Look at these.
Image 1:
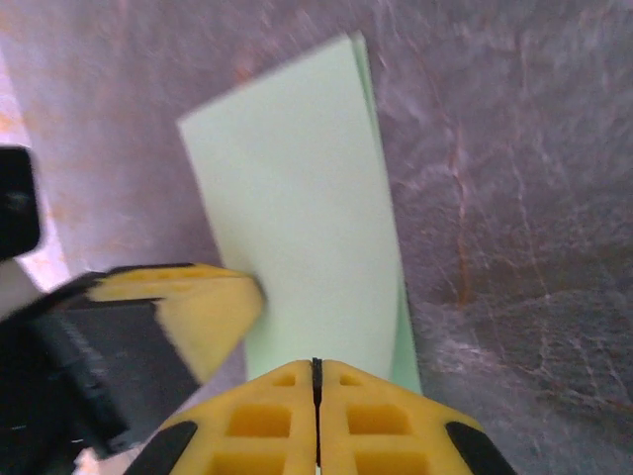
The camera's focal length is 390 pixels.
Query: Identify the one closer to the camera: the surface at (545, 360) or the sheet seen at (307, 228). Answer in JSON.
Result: {"estimate": "surface at (545, 360)"}
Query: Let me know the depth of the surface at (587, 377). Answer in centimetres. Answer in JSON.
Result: {"estimate_cm": 7.5}
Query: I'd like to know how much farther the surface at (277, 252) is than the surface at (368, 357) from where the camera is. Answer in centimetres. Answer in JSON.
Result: {"estimate_cm": 2.3}
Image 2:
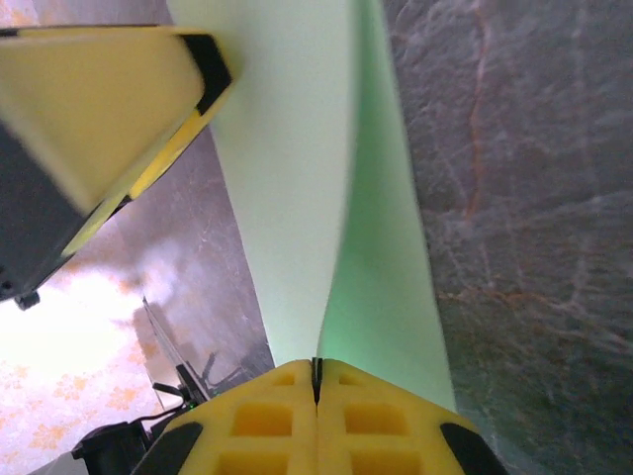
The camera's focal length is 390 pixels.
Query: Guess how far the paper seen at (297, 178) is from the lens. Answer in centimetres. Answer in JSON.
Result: {"estimate_cm": 11.0}
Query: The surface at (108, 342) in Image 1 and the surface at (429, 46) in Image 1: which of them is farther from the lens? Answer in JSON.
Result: {"estimate": "surface at (108, 342) in Image 1"}
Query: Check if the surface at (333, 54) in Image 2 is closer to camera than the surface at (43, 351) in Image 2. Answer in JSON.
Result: {"estimate": true}
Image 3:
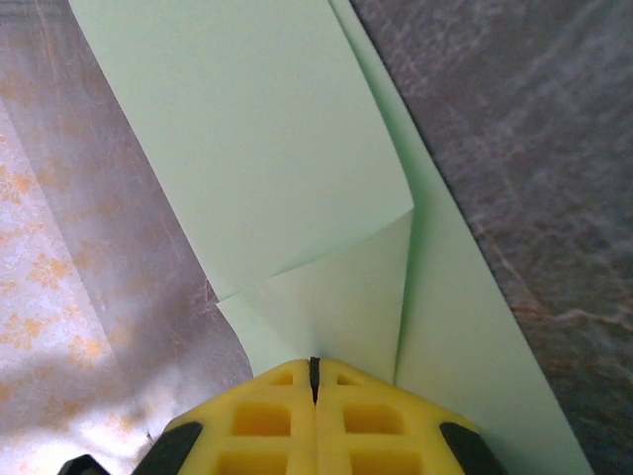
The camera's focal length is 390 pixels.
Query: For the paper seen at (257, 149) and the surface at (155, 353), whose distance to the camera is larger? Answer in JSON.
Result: {"estimate": "surface at (155, 353)"}
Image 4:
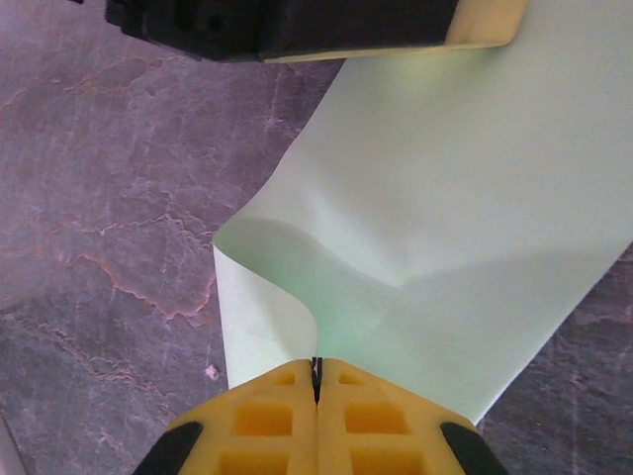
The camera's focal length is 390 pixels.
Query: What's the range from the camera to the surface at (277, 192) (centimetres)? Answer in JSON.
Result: {"estimate_cm": 13.4}
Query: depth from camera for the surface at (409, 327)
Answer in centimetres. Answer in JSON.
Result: {"estimate_cm": 10.1}
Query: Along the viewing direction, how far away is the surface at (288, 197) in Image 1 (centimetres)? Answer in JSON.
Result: {"estimate_cm": 13.1}
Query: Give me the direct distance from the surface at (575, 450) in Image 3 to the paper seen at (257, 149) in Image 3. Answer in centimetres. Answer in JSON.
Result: {"estimate_cm": 7.3}
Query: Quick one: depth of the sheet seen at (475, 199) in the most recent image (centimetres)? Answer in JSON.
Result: {"estimate_cm": 9.8}
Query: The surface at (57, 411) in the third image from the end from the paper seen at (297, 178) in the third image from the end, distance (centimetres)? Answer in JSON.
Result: {"estimate_cm": 78.2}
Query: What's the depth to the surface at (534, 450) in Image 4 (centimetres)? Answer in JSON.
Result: {"estimate_cm": 8.6}
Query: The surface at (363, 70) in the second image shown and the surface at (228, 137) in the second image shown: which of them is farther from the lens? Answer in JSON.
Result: {"estimate": "surface at (228, 137) in the second image shown"}
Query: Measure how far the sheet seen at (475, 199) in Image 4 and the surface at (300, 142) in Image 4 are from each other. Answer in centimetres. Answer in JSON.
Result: {"estimate_cm": 6.2}
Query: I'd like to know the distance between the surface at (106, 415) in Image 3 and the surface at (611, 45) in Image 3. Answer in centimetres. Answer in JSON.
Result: {"estimate_cm": 77.3}
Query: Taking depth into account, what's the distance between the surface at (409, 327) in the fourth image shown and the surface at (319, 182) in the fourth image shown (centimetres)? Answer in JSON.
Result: {"estimate_cm": 5.2}
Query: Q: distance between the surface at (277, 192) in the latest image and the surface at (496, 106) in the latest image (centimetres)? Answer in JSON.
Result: {"estimate_cm": 7.2}
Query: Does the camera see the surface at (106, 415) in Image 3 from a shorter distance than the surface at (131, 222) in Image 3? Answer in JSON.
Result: {"estimate": false}
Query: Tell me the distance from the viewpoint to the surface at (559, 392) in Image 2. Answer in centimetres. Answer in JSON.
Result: {"estimate_cm": 6.6}
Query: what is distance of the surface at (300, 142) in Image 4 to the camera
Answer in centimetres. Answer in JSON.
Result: {"estimate_cm": 13.3}
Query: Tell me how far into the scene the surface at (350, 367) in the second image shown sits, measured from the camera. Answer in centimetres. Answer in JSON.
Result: {"estimate_cm": 8.5}
